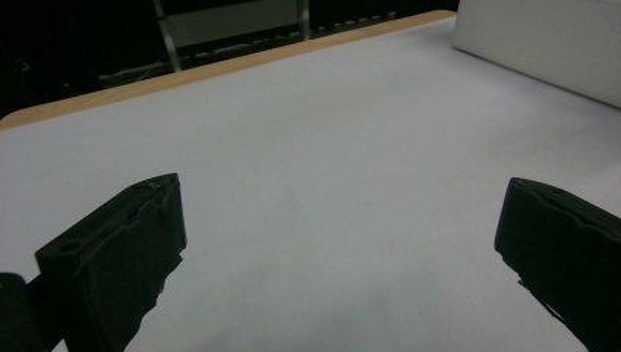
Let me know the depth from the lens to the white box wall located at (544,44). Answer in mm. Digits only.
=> 356
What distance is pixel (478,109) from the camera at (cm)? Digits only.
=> 33.4
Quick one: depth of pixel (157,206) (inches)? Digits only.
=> 2.8
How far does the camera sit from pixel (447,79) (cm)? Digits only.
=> 38.9
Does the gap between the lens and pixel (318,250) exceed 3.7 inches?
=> Yes
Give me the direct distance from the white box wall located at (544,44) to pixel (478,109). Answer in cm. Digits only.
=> 11.9
